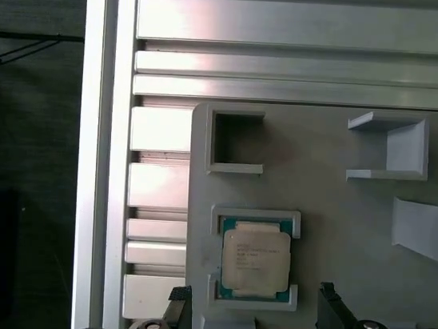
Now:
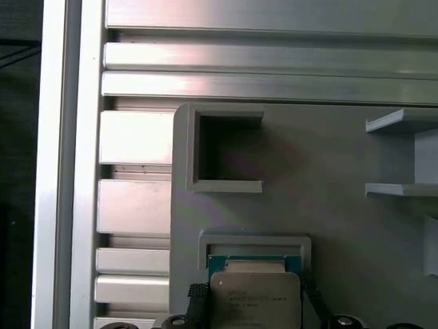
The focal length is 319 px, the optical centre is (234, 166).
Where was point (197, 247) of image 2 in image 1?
[210, 218]
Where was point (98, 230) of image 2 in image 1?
[128, 204]
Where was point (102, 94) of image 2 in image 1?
[133, 93]
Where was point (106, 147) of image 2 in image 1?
[136, 137]
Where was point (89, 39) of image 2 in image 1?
[124, 48]
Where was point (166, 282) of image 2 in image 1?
[184, 248]
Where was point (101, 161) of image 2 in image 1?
[131, 148]
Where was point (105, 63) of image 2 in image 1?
[136, 68]
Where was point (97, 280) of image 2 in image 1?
[127, 245]
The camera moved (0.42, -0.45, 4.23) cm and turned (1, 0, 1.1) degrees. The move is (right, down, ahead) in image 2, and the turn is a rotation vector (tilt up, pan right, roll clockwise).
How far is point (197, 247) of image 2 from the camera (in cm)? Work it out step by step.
Match in image 1: (210, 218)
Lens distortion: small
Without the rotation = (210, 218) rotated by (-1, 0, -1.1) degrees = (211, 224)
Shift in y = 224 - 247 = -23 px
Pixels from centre = 224 - 166 = 58 px
Depth = (focal length * move down - pixels from centre * move ahead) / shift = (319 * (-0.45) - 58 * 4.23) / (-23) = (-143.55 - 245.34) / (-23) = -388.89 / (-23) = 16.9 cm
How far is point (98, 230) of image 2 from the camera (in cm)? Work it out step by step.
Match in image 1: (128, 204)
Lens distortion: small
Without the rotation = (128, 204) rotated by (-1, 0, -1.1) degrees = (129, 212)
Shift in x = 129 - 98 = 31 px
Pixels from centre = 129 - 234 = -105 px
Depth = (focal length * move right - pixels from centre * move ahead) / shift = (319 * 0.42 - (-105) * 4.23) / 31 = (133.98 - (-444.15)) / 31 = 578.13 / 31 = 18.6 cm
